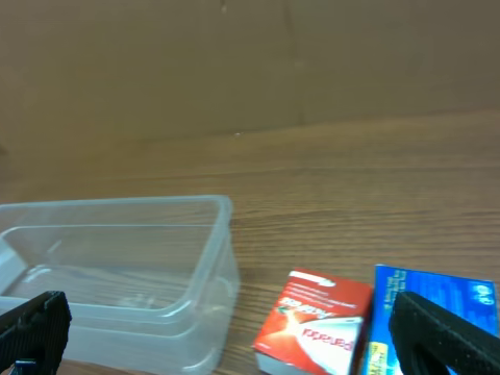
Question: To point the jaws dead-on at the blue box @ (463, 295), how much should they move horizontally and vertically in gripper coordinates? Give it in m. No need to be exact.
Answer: Right: 0.18 m; down: 0.11 m.

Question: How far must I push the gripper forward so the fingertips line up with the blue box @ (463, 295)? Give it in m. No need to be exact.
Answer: 0.12 m.

